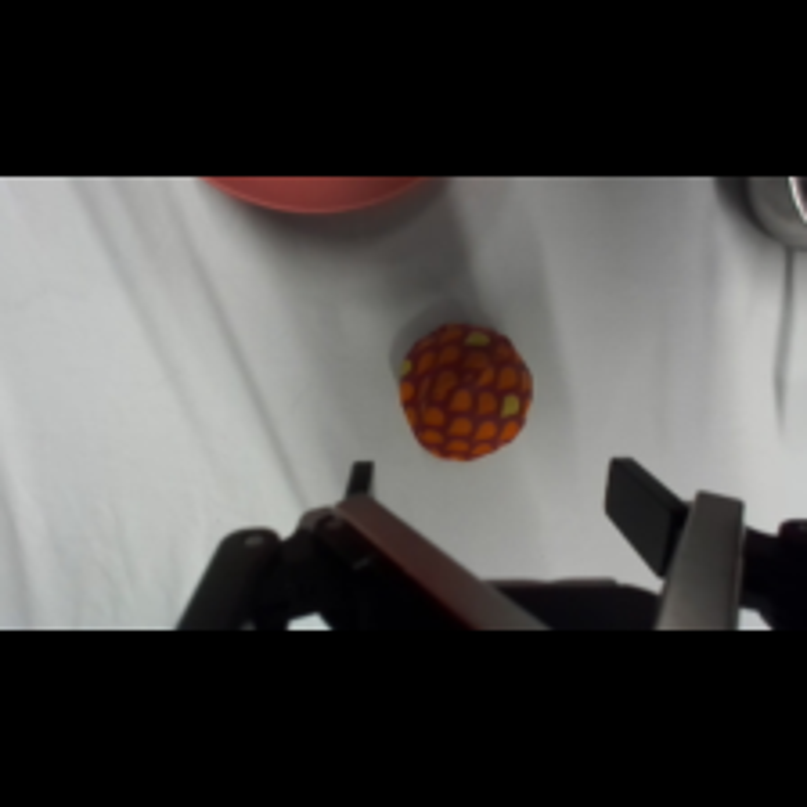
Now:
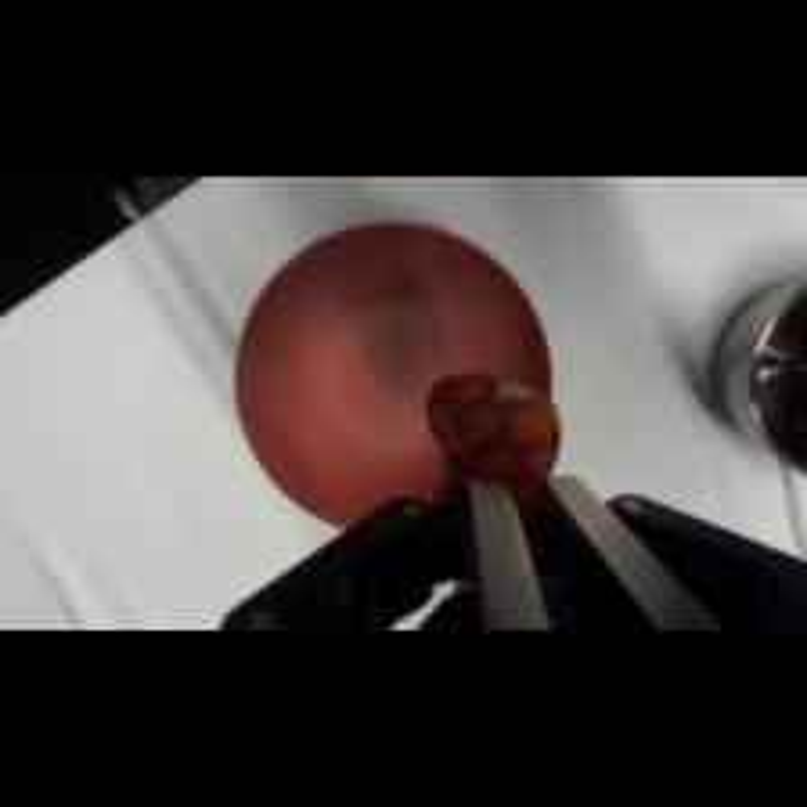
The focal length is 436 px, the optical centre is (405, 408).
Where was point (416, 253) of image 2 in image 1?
out of view
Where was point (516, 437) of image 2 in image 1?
moved
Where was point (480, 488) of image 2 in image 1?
on the gripper
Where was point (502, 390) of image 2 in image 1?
moved
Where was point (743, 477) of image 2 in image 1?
[742, 294]
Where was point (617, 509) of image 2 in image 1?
on the gripper
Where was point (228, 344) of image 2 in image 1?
out of view
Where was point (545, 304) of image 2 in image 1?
out of view
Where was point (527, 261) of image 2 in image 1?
out of view
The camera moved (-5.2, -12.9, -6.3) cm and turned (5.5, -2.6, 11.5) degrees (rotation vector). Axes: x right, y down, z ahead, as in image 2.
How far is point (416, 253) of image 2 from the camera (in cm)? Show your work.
Same point in image 1: out of view, so can't triangulate
Estimated depth: about 25.0 cm
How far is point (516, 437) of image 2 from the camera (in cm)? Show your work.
Same point in image 1: it moved, so can't triangulate
Estimated depth: about 12.3 cm
